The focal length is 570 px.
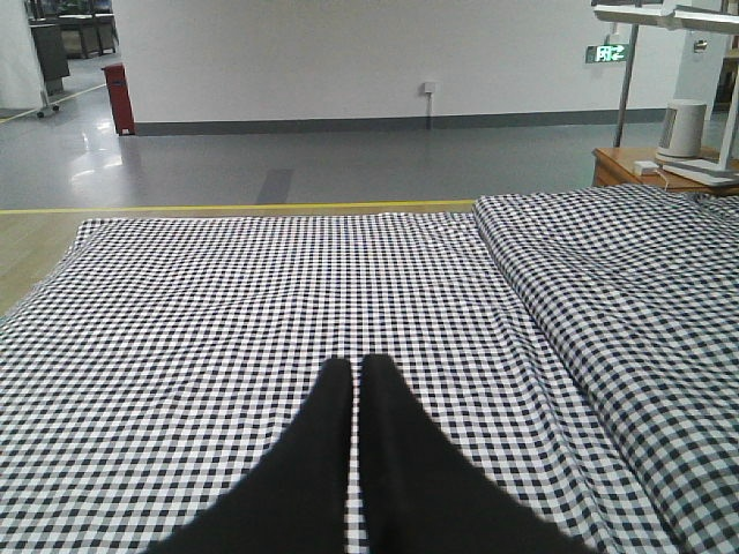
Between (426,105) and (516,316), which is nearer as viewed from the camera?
(516,316)

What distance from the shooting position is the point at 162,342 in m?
0.96

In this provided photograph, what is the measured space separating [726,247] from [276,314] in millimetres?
828

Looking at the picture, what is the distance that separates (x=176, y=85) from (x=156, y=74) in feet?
0.51

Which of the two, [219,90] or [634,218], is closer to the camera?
[634,218]

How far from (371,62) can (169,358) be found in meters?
3.69

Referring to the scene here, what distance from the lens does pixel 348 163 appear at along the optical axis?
3.69m

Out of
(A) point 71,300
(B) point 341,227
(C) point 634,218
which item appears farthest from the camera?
(B) point 341,227

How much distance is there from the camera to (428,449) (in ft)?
0.27

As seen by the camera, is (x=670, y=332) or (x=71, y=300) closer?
(x=670, y=332)

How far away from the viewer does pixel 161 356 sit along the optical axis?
0.93 m

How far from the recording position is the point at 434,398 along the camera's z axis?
32.23 inches

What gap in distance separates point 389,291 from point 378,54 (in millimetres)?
3452

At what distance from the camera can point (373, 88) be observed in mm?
4312

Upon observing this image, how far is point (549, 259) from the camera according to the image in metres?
1.09

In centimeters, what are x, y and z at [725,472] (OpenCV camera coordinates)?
(37.6, 22.2, 58.2)

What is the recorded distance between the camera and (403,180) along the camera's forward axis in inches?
131.22

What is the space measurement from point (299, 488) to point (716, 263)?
1.12 metres

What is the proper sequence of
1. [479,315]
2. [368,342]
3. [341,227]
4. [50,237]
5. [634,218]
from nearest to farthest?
[368,342] → [479,315] → [634,218] → [341,227] → [50,237]

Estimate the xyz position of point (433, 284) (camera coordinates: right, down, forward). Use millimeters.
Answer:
(158, 62, 1133)

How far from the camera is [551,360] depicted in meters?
0.89

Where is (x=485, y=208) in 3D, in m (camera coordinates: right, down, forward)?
(0.316, -0.108, 1.374)

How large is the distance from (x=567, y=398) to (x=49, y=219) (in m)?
2.81
